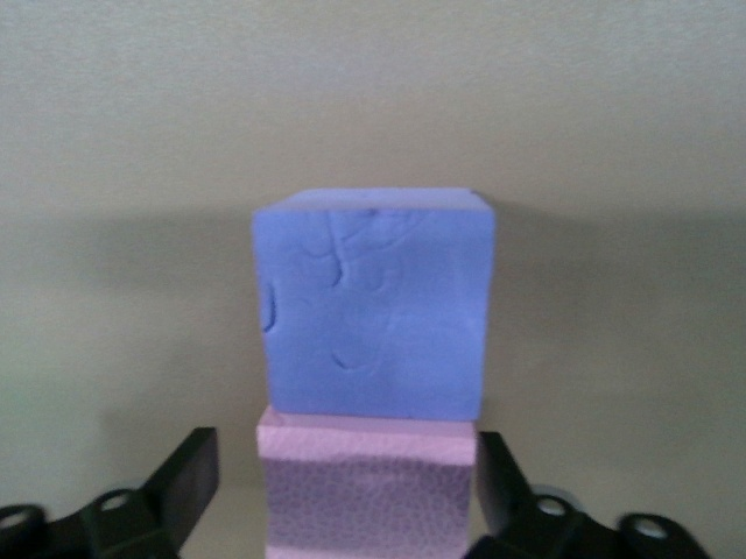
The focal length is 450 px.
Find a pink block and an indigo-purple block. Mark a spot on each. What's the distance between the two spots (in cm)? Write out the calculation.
Pink block: at (358, 486), depth ~ 13.1 cm
Indigo-purple block: at (374, 274), depth ~ 11.5 cm
Gap in the image plane ~ 6.1 cm
Depth gap = 13.1 - 11.5 = 1.6 cm
Straight-line distance = sqrt(gap in the image plane**2 + depth gap**2) = sqrt(6.1**2 + 1.6**2) = 6.3 cm
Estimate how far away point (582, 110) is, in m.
0.148
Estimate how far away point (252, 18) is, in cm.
14.6
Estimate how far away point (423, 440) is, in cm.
12.4
